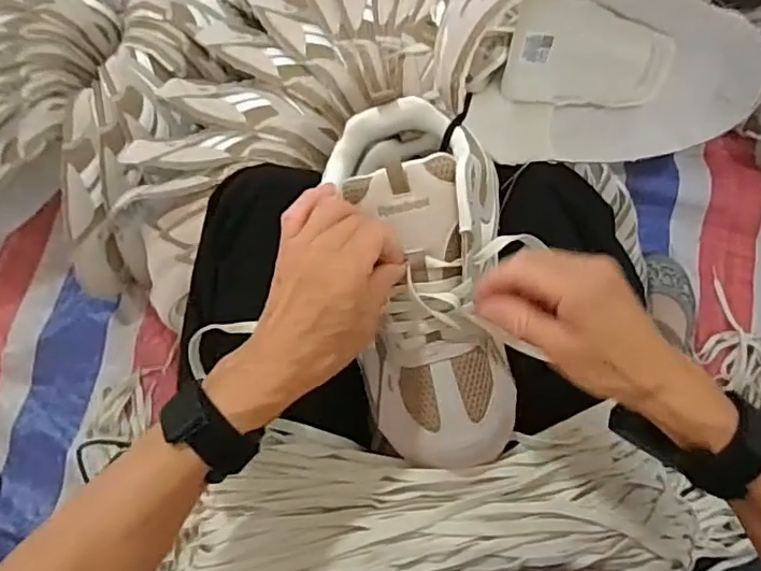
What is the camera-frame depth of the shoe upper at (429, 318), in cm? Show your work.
Edges: (410, 96), (482, 464)
Actual size across the line of sight ≈ 25.6 cm
Size in the image = sqrt((482 - 410)^2 + (464 - 96)^2) = 375 px
Focal length ≈ 610 px
Distance from the camera = focal length * actual size / size in the image = 610 * 25.6 / 375 = 41.6 cm
